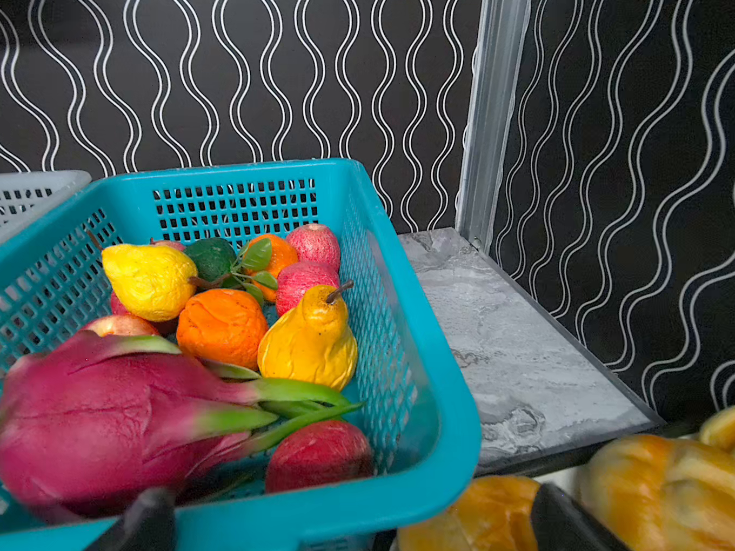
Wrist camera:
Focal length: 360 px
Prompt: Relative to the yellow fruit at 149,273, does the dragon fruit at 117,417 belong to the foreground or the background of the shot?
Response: the foreground

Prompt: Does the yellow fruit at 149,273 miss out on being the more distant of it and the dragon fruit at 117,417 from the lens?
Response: no

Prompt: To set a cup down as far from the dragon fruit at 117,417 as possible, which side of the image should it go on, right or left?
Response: right

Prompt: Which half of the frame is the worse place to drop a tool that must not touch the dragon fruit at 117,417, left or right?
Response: left

